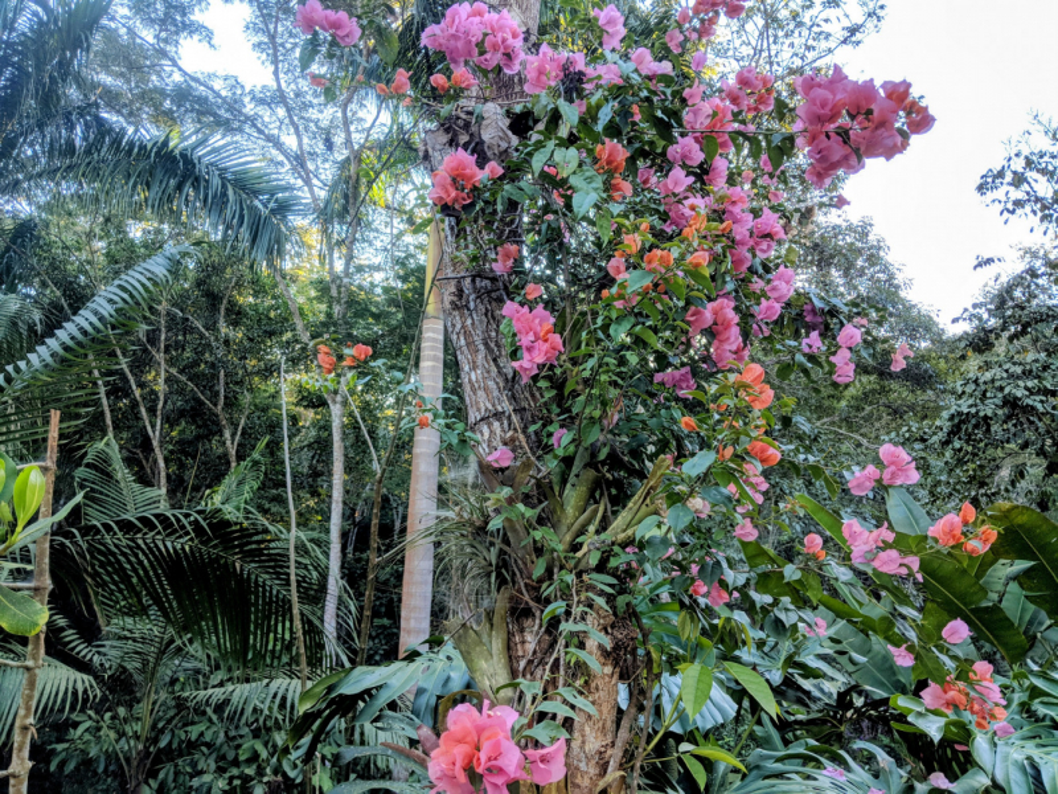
### 0.1 m of clearance, enough for the pink flower cluster at x=853, y=122? Return a boolean.
false

### I'd like to know which is nearer the camera: the green leaf at x=967, y=604 or the tree trunk at x=425, y=478.
the green leaf

### Guess how far the pink flower cluster at x=853, y=122 is from the lens.
1.67 m

